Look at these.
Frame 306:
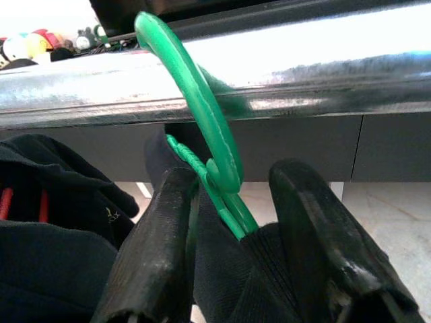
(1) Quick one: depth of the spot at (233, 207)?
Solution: 104 mm
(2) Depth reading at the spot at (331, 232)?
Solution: 60 mm
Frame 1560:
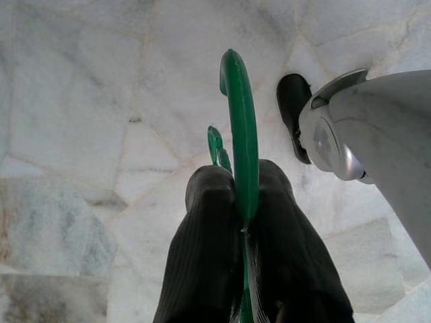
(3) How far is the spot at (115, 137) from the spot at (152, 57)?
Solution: 214 mm
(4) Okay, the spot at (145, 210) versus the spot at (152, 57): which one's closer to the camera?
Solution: the spot at (152, 57)
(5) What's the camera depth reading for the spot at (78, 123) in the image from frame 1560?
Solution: 683 mm
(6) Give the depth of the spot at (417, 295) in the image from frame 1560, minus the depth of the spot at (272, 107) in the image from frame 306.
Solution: 594 mm
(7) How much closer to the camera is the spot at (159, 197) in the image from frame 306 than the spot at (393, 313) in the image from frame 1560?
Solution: 638 mm
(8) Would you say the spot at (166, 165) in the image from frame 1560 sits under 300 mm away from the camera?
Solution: no
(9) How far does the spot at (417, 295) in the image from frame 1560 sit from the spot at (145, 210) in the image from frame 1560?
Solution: 730 mm
